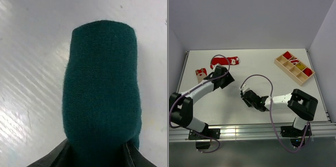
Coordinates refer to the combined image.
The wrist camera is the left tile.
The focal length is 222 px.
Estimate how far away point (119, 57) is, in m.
0.12
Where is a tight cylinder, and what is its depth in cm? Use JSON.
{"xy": [101, 94], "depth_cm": 12.0}
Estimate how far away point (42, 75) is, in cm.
15.6
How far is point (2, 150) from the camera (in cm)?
15.5
